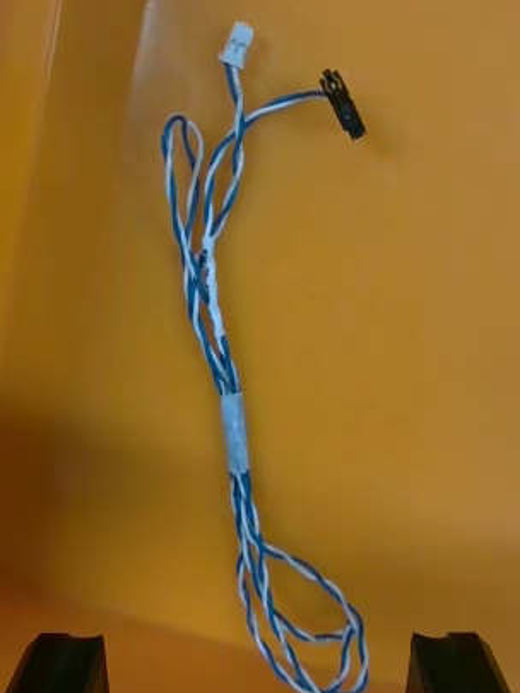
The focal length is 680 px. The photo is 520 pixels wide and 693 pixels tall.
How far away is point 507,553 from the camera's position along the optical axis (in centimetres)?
17.1

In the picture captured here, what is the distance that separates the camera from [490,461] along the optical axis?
6.49 inches

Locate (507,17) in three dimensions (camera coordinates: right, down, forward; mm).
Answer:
(53, -70, 140)

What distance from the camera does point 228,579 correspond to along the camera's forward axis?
17.9 cm

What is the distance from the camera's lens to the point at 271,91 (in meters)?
0.148

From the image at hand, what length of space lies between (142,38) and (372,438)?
0.351ft

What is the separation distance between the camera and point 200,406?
0.167 meters

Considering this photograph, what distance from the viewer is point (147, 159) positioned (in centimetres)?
15.4

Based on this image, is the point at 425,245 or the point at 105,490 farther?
the point at 105,490

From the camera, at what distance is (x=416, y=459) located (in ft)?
0.545

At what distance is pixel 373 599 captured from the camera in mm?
177

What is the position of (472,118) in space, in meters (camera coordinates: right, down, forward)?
(0.047, -0.050, 0.146)

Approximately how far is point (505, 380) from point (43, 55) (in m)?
0.130

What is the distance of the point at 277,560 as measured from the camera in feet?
0.577

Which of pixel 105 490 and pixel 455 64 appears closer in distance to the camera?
pixel 455 64

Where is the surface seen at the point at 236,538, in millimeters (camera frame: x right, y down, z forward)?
(-6, 49, 175)

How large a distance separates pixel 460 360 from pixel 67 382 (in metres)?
0.096

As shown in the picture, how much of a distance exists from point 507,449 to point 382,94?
88mm

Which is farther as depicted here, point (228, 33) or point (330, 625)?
point (330, 625)

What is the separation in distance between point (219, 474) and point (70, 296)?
0.058m
